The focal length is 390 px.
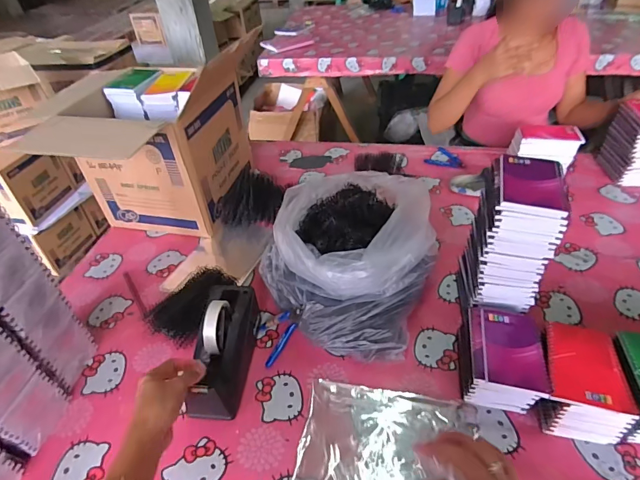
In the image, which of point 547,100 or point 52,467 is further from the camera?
point 547,100

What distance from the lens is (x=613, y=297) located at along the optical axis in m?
0.769

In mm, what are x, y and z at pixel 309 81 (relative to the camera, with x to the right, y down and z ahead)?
(-57, -898, 2231)

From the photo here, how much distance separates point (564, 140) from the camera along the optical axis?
39.54 inches

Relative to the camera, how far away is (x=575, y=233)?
0.911m

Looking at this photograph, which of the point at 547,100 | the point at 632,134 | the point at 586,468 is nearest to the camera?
the point at 586,468

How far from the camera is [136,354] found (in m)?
0.728

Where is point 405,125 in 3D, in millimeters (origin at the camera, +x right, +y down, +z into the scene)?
(534, -717, 2456)

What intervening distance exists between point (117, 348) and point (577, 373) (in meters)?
0.771

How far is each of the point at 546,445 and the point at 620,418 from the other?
103 millimetres

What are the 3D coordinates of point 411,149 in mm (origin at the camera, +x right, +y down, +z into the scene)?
(292, -288, 1246)

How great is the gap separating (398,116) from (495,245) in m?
2.142

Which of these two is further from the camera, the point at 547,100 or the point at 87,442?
the point at 547,100

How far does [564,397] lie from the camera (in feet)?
1.781

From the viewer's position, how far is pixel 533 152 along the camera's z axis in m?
1.036

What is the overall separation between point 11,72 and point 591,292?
2.331 metres

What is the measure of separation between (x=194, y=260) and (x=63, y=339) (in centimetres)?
32.9

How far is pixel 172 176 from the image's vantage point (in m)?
0.862

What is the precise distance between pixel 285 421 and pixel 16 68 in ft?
6.813

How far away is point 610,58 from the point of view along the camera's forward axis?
1.853m

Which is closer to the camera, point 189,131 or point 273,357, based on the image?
point 273,357

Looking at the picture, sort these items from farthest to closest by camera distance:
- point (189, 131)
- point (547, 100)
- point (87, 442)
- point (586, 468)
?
point (547, 100), point (189, 131), point (87, 442), point (586, 468)

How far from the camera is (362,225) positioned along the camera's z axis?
68.5cm
